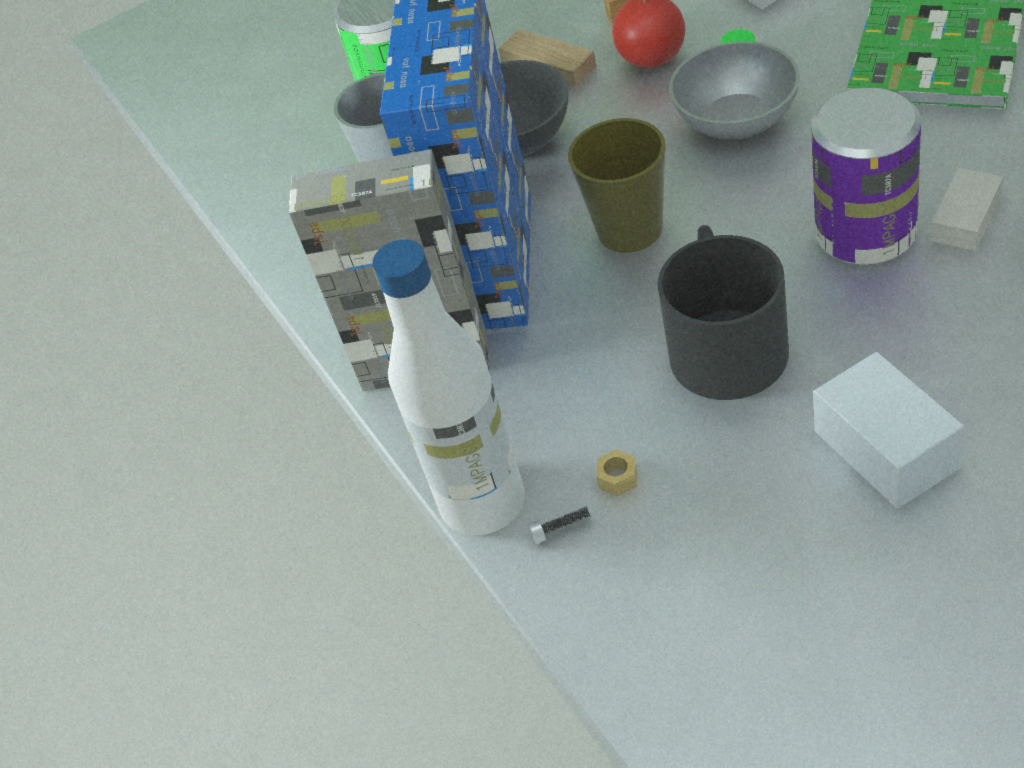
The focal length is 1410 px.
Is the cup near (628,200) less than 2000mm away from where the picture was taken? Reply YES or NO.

YES.

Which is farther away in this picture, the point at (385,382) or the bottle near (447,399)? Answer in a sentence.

The point at (385,382) is the more distant one.

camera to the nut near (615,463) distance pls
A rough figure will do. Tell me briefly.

Approximately 952mm.

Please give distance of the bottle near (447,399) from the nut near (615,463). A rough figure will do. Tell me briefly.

About 162mm, straight-line.

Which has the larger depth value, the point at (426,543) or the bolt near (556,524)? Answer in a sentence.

That's the point at (426,543).

